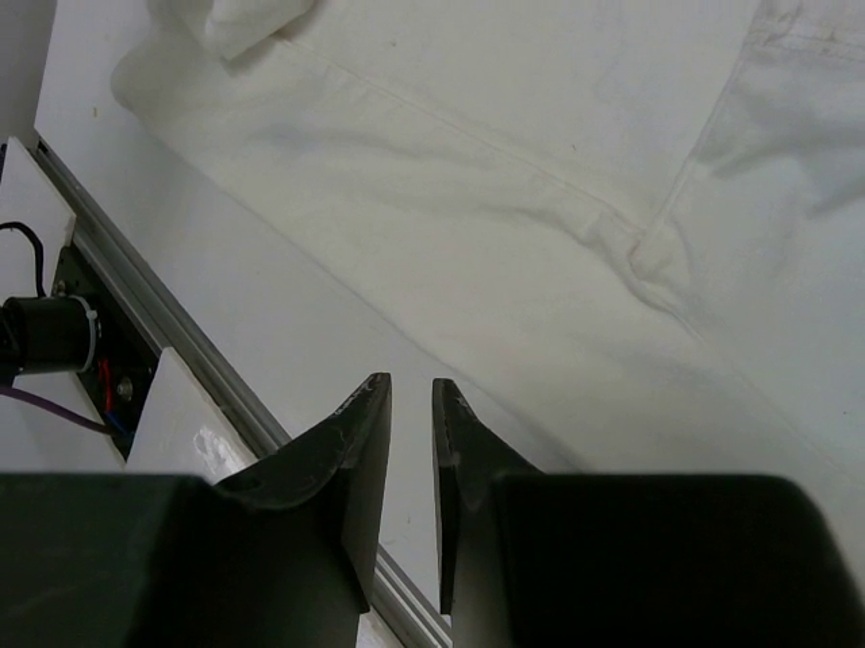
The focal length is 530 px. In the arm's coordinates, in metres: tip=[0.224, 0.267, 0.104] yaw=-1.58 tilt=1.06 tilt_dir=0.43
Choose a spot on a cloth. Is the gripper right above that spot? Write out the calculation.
Cloth: at (596, 201)
Going straight down, the gripper lands at: (545, 377)
Gap right in the picture: about 0.022 m
Gap up in the picture: about 0.069 m
Picture right, in the arm's axes = (cos(yaw), sin(yaw)) = (cos(-1.58), sin(-1.58)) = (-0.009, -1.000)
Picture up, in the arm's axes = (-sin(yaw), cos(yaw)) = (1.000, -0.009)
Move = gap right * picture right + gap up * picture up = 0.022 * (-0.009, -1.000) + 0.069 * (1.000, -0.009) = (0.069, -0.023) m
New position = tip + move = (0.224, 0.267) + (0.069, -0.023) = (0.293, 0.244) m
Distance to move = sqrt(0.069^2 + (-0.023)^2) = 0.073 m
Lined up (within 0.02 m)? 0.073 >= 0.02, so no
